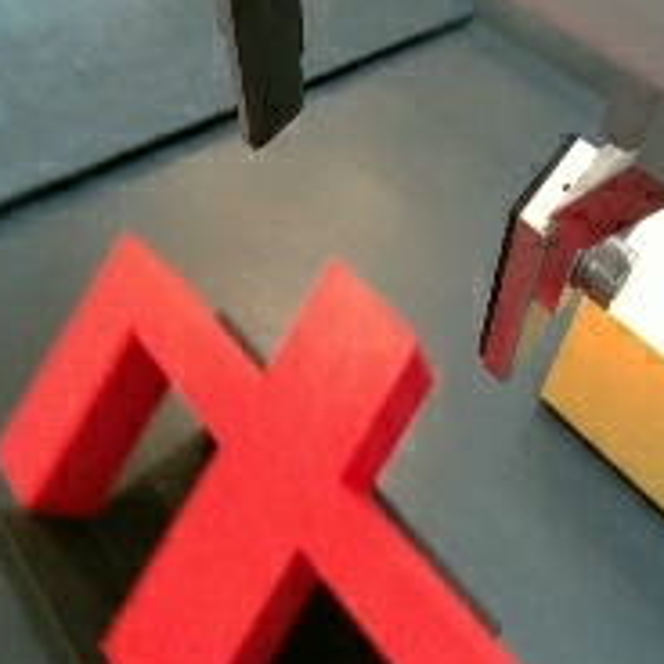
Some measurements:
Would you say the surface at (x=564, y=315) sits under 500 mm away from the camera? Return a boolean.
true
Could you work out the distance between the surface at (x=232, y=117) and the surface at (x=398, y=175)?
112 mm
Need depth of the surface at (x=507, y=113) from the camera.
441 mm
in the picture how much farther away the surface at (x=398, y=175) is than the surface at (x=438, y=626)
241 mm
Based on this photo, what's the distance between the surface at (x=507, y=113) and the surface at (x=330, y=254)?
216 mm
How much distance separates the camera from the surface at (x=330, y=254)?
309 mm
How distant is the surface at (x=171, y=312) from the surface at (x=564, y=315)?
228 mm
